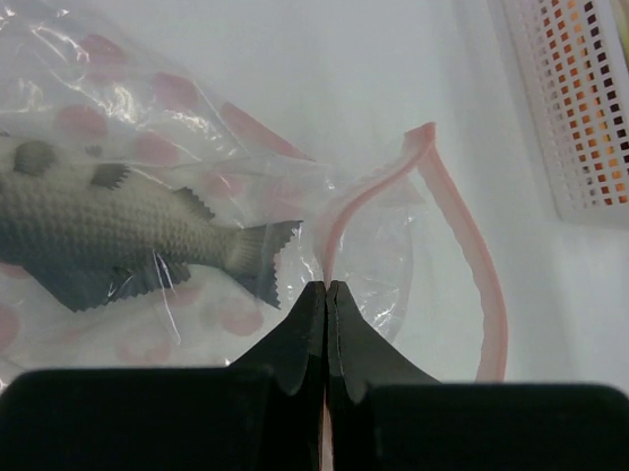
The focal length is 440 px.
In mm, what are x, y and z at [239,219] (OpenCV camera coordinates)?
(-46, -10, 274)

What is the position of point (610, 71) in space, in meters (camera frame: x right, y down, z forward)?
(0.230, -0.128, 0.335)

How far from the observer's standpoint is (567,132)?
386 millimetres

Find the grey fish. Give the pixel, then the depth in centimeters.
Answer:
(91, 225), 21.2 centimeters

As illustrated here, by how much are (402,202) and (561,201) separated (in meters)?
0.18

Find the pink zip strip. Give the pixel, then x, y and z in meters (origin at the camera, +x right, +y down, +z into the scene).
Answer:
(483, 280), at (0.145, 0.039, 0.375)

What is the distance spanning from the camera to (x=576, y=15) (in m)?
0.35

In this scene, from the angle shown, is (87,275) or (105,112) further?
(105,112)

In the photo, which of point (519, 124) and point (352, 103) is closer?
point (352, 103)

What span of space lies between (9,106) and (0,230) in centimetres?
7.8

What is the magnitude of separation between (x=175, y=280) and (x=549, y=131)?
0.36 m

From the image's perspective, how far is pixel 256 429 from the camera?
0.03 m

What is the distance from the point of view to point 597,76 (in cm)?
34.8

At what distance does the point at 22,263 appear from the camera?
0.690 ft

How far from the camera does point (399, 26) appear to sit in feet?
1.21

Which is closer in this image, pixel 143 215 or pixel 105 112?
pixel 143 215

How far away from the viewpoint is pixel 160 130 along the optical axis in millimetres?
266

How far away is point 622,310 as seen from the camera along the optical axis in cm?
46.3

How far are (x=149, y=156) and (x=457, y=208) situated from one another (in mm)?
244
